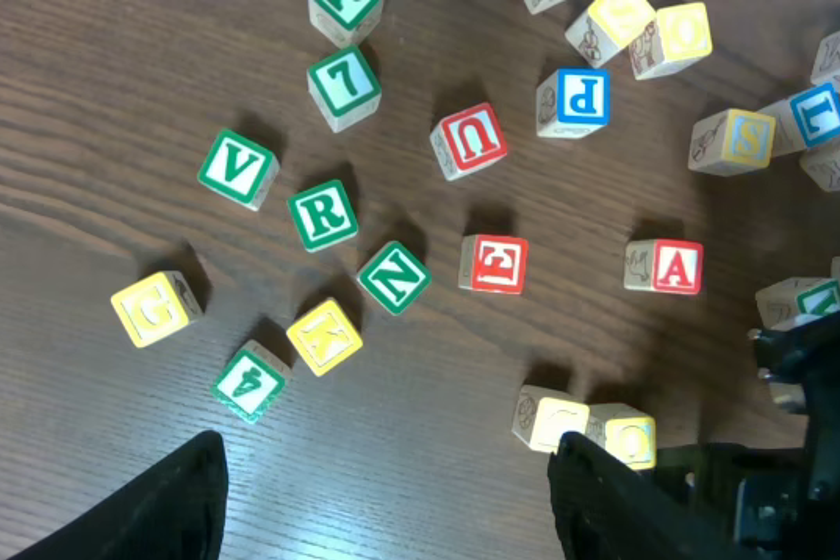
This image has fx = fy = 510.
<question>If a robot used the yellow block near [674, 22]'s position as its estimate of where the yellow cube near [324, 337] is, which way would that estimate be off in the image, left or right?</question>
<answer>Right.</answer>
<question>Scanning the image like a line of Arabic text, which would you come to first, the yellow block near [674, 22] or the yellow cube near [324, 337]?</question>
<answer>The yellow block.</answer>
